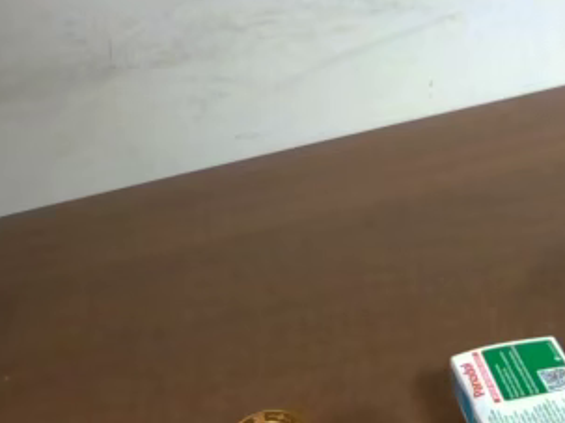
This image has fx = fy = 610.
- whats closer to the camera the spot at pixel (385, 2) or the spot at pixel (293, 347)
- the spot at pixel (293, 347)
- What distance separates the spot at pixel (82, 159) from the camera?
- 64.1 centimeters
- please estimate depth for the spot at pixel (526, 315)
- 34.5 centimeters
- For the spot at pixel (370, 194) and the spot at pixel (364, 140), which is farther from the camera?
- the spot at pixel (364, 140)
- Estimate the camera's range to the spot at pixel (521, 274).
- 37.7 centimeters
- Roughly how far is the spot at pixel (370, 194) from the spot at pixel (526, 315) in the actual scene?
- 19.7 centimeters
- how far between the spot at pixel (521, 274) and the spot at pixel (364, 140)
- 27.1 centimeters
